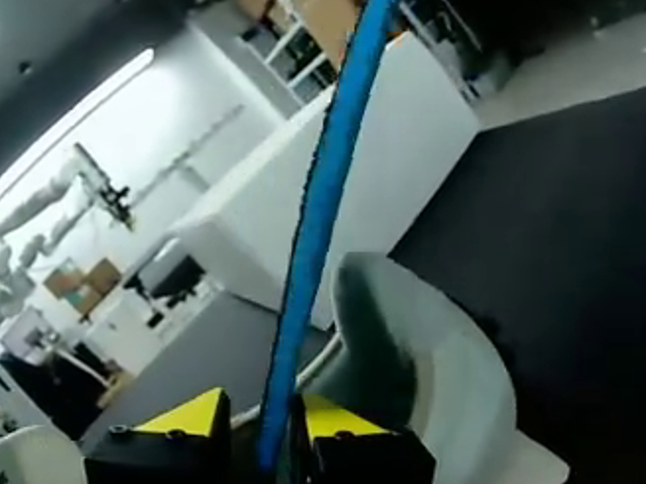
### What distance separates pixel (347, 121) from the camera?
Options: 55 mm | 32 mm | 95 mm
95 mm

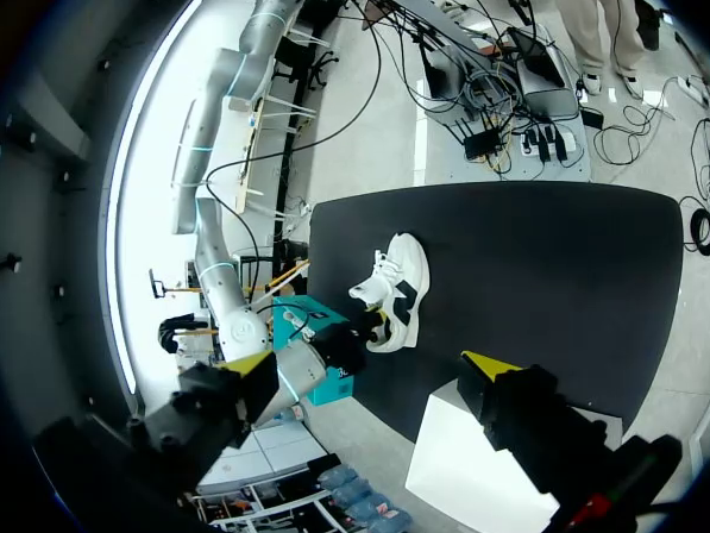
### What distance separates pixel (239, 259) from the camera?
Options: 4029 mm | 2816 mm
2816 mm

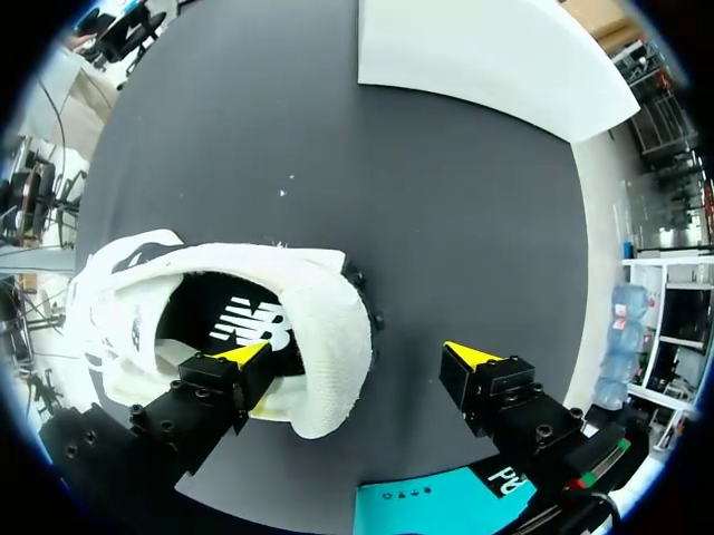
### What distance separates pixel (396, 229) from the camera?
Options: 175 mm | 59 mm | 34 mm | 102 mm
175 mm

